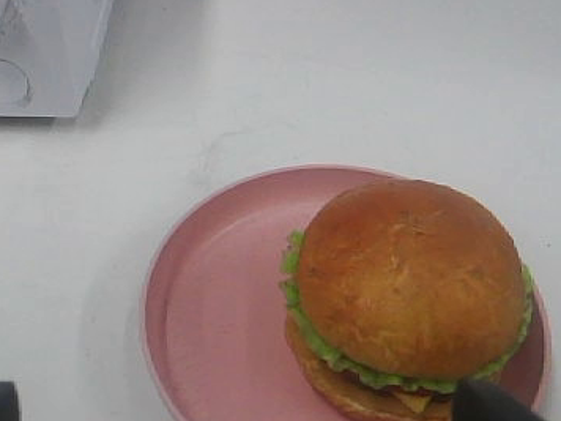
Point column 534, row 401 lies at roughly 0.373 metres from the camera.
Ranking point column 2, row 254 and point column 245, row 407 by depth, the farther comes out as point column 2, row 254.
distance from point column 534, row 401 to point column 2, row 254 is roughly 0.303 metres
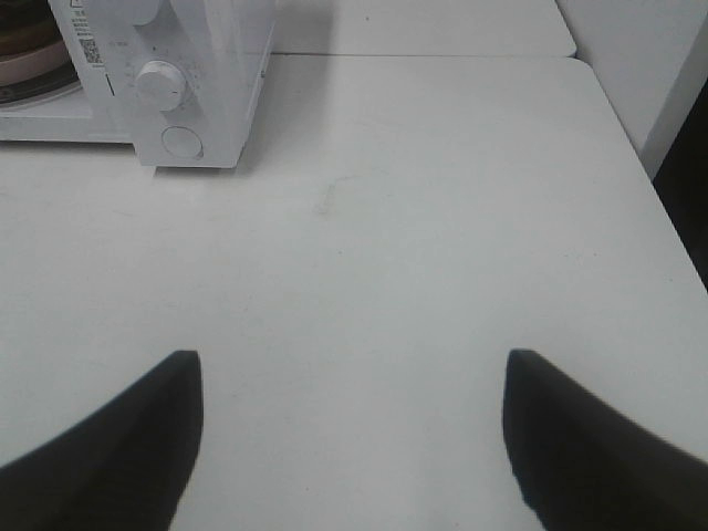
Point column 173, row 17 lies at roughly 0.420 metres from the camera.
Ranking point column 107, row 410 and point column 74, row 514 by depth, the farther comes out as point column 107, row 410.
distance from point column 549, row 167 to point column 288, row 290 is roughly 0.293 metres
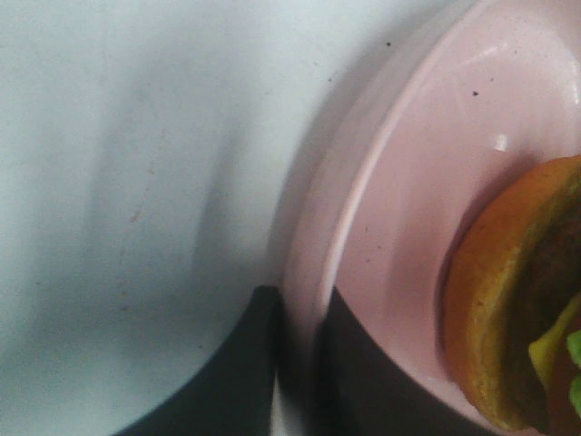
Point column 476, row 44 lies at roughly 0.162 metres from the camera.
Ranking point column 529, row 185 and point column 57, row 421 by depth, the farther comes out as point column 529, row 185.
distance from point column 476, row 44 to point column 34, row 153 is roughly 0.144 metres
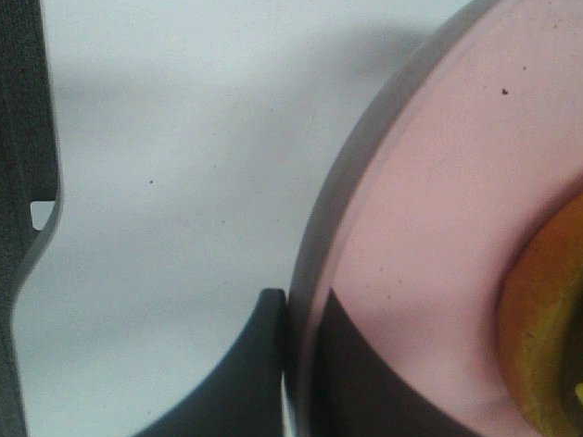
Point column 425, row 377 lies at roughly 0.130 metres from the camera.
Ranking point column 417, row 233 and point column 116, row 121 by depth, the farther comes out as point column 116, row 121.
distance from point column 213, row 93 to point column 365, row 397 is roughly 0.163 metres
